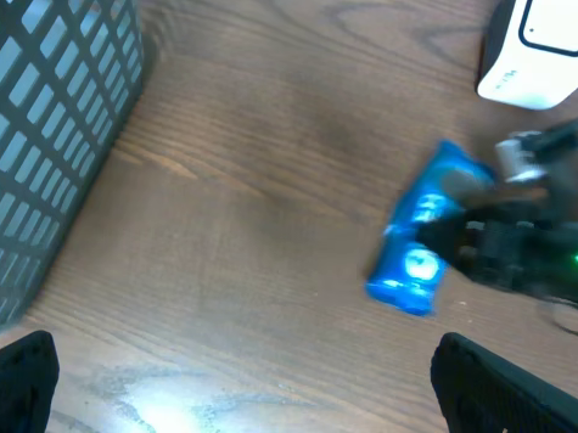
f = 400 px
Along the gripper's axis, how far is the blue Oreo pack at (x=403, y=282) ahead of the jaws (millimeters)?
217 millimeters or so.
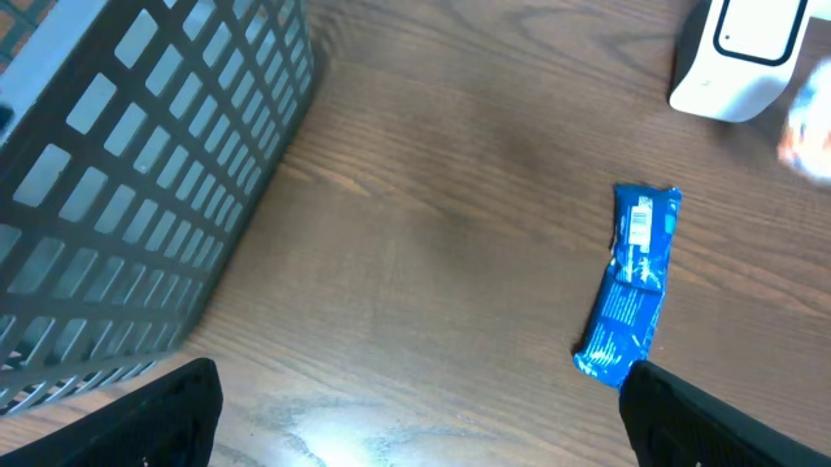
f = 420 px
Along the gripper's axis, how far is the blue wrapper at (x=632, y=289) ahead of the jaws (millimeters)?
244 millimeters or so.
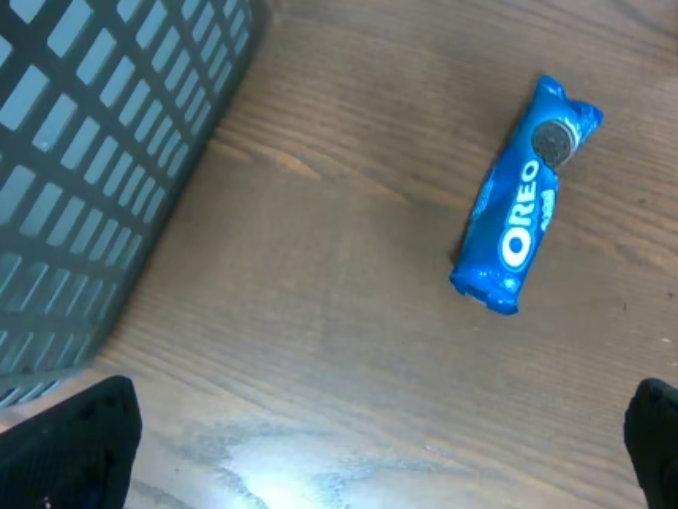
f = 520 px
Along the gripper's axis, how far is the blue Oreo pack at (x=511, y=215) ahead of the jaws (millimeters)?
278 millimeters or so.
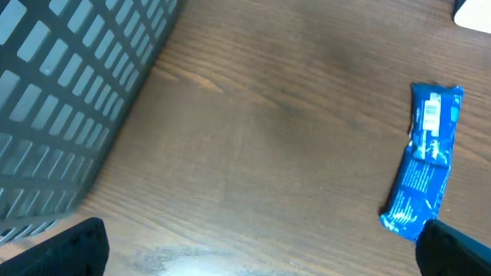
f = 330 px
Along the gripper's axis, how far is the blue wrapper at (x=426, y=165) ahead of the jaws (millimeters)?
245 millimeters or so.
